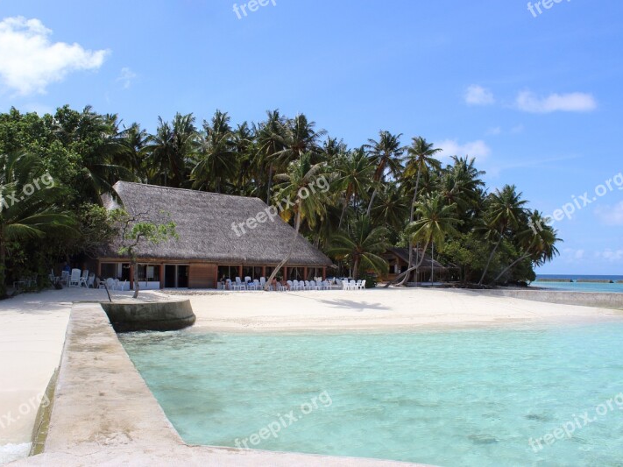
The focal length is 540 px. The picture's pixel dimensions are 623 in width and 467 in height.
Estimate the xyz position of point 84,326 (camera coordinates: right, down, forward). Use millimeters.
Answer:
(-3860, 1580, 9159)

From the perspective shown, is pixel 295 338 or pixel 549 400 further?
pixel 295 338

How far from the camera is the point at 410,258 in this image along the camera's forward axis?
1391 inches

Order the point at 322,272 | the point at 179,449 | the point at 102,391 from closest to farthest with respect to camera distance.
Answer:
the point at 179,449 < the point at 102,391 < the point at 322,272

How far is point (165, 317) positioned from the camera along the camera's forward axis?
14.4 m

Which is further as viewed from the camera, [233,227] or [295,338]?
[233,227]

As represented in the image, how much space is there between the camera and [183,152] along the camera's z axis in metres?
38.0

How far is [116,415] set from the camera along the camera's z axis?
392cm

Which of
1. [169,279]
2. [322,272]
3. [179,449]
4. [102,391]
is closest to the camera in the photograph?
[179,449]

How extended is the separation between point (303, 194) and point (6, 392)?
752 inches

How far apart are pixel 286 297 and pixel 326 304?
172 centimetres

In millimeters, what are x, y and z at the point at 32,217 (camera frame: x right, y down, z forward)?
(-8336, -472, 16090)

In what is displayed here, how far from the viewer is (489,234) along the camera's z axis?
40436mm

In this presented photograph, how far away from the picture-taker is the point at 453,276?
45.7 m

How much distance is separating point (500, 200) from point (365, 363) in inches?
1238

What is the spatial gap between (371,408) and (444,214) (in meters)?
24.9

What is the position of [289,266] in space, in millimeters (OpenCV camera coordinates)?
(-1120, 1702, 27675)

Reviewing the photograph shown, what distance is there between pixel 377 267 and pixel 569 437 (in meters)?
23.0

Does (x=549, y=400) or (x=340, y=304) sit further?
(x=340, y=304)

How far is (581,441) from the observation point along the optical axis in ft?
21.3

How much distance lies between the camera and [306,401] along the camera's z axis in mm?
7777

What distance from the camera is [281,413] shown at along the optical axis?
7.16m

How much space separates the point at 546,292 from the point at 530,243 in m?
15.5
